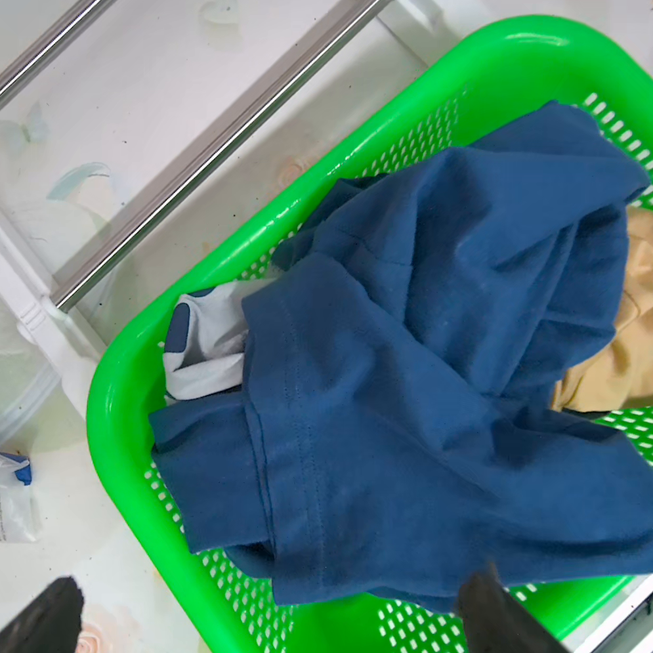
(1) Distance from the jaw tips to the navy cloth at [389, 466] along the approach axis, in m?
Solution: Something like 0.101 meters.
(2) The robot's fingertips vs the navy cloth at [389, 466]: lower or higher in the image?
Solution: In the image, the robot's fingertips appear lower than the navy cloth at [389, 466].
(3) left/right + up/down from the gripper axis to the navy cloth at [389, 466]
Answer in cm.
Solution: The in-plane displacement from the gripper axis to the navy cloth at [389, 466] amounts to 5.3 centimeters right and 5.0 centimeters down.
